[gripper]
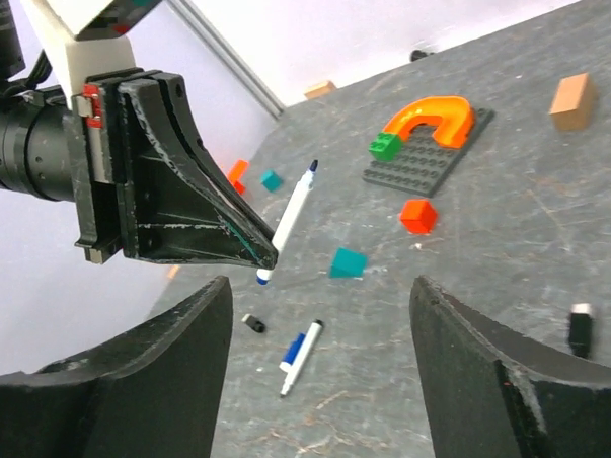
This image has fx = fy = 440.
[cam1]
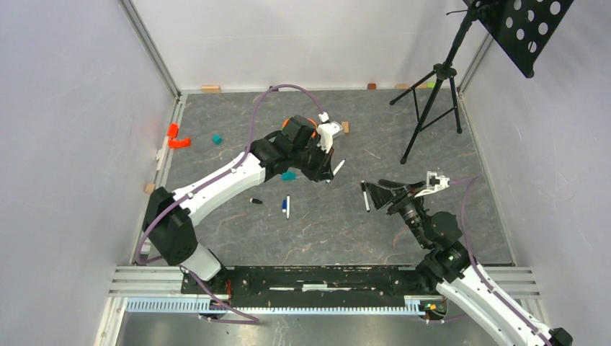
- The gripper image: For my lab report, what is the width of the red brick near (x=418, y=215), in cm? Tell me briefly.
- Somewhere near 3.9 centimeters.
